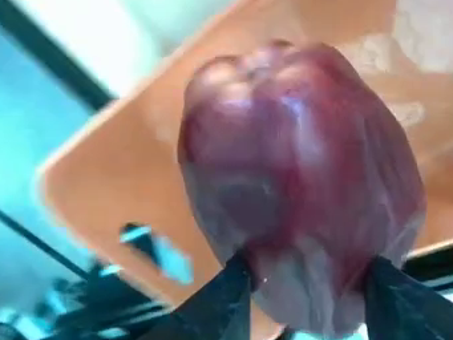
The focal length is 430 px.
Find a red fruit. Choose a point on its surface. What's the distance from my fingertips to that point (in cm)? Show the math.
Where the fingertips would meet: at (318, 283), depth ≈ 10.9 cm
Red fruit: at (299, 171), depth ≈ 9.2 cm
Forward = object depth - fingertip depth = 9.2 - 10.9 = -1.7 cm
Right of the fingertips ≈ -0.6 cm
Down from the fingertips ≈ -2.6 cm
Straight-line distance = √(forward² + right² + down²) = √((-1.7)² + (-0.6)² + (-2.6)²) = 3.2 cm
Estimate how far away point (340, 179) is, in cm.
9.5
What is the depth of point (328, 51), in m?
0.10
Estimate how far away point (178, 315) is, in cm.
7.5
